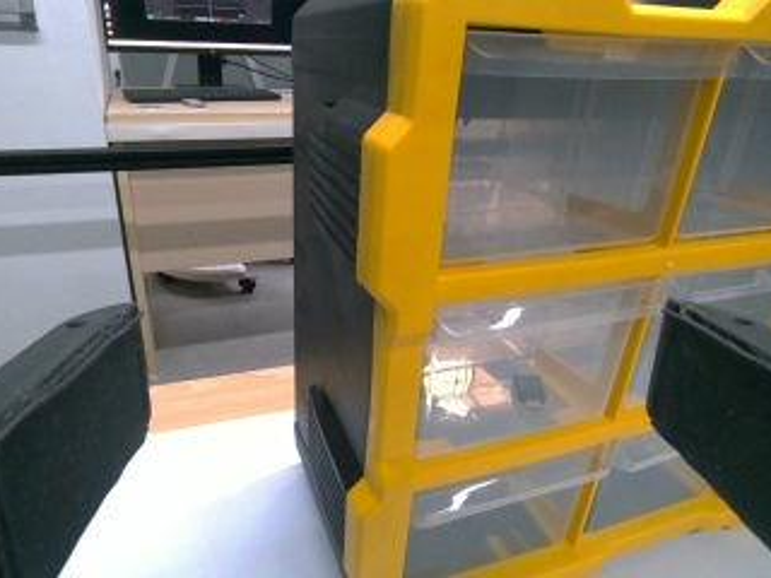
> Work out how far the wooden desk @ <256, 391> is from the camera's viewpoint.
About 50.3cm.
